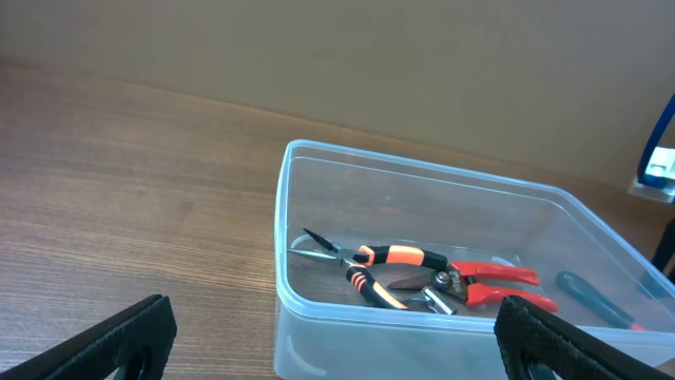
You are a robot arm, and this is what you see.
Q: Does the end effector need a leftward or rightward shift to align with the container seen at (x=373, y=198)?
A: Easy: right.
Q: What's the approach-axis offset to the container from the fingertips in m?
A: Close to 0.240 meters.
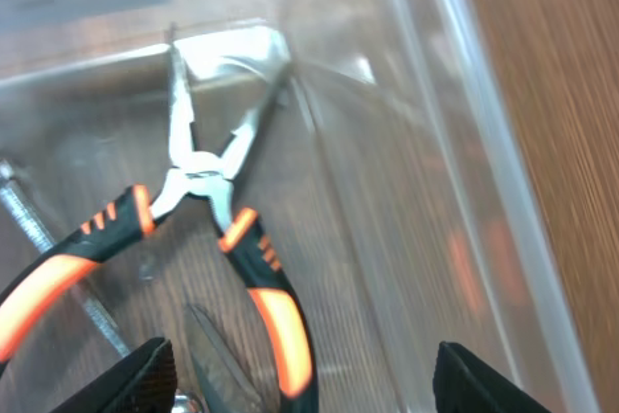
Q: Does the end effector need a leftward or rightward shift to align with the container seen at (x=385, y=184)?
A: Easy: right.
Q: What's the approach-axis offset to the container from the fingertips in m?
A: Close to 0.099 meters.
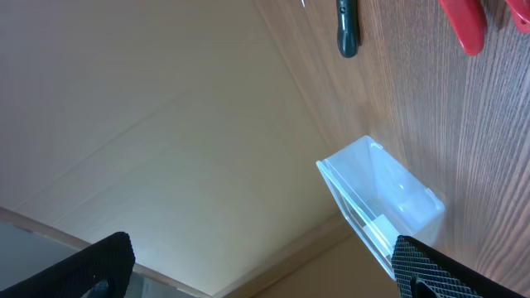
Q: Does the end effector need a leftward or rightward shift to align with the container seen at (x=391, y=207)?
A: Easy: right.
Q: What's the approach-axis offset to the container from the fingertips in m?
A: Close to 0.243 meters.
